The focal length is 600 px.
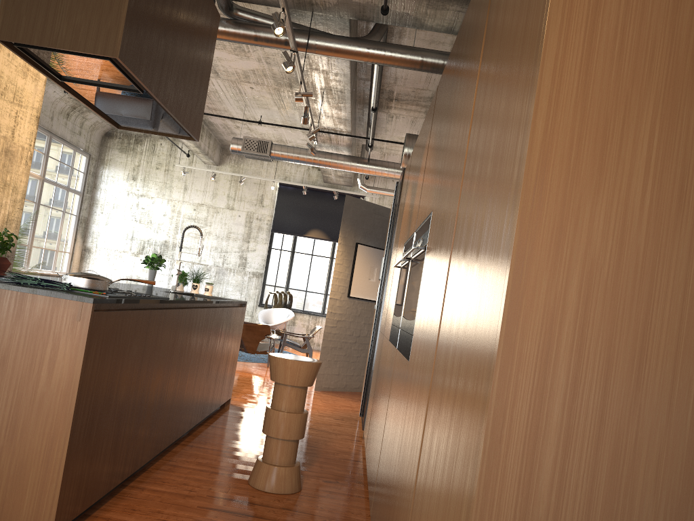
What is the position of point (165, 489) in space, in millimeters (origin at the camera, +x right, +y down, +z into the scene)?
(-1227, 1417, 4066)

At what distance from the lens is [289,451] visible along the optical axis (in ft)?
14.5

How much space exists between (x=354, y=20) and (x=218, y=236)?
1025 centimetres

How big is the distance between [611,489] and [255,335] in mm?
10291

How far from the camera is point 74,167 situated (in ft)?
52.3

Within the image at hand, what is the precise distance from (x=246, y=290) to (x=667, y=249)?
52.2 feet

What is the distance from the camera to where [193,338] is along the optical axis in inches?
200

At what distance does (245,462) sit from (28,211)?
38.4 ft

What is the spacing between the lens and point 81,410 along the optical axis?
121 inches

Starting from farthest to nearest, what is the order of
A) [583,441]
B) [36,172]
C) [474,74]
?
1. [36,172]
2. [474,74]
3. [583,441]

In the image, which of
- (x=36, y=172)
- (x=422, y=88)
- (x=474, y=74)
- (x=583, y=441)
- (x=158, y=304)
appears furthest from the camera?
(x=36, y=172)

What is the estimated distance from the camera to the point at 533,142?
1350mm

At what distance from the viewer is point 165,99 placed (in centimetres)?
388

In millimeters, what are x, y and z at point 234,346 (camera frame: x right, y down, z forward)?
(-1311, 775, 7021)

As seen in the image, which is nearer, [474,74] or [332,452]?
[474,74]

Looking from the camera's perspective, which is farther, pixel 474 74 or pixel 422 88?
pixel 422 88

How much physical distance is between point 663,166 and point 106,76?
3180mm

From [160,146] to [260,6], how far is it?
968cm

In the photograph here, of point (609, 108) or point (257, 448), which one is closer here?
point (609, 108)

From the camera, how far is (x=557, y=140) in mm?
1350

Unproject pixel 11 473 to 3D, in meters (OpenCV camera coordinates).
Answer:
(-1.67, 0.96, 2.99)

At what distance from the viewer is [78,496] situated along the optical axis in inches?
127

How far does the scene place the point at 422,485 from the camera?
206 cm
